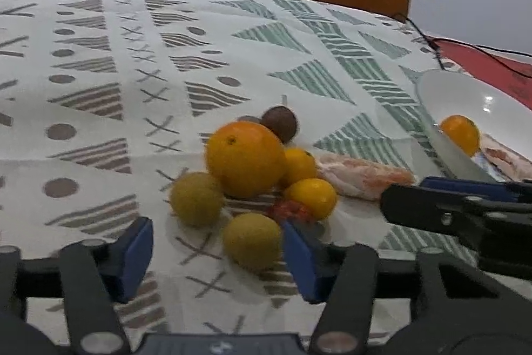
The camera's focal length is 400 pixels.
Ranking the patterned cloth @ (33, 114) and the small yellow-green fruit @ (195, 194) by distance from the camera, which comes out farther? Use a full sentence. From the camera's viewpoint, the farther of the patterned cloth @ (33, 114) and the small yellow-green fruit @ (195, 194) is the patterned cloth.
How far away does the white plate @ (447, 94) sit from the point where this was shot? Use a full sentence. The camera sees the white plate @ (447, 94) at a depth of 13.3 inches.
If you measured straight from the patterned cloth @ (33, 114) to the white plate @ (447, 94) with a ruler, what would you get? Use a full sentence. The estimated distance from the white plate @ (447, 94) to the patterned cloth @ (33, 114) is 13.8 inches.
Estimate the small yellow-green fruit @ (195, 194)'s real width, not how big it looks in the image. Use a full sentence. The width across the small yellow-green fruit @ (195, 194) works out to 1.0 inches.
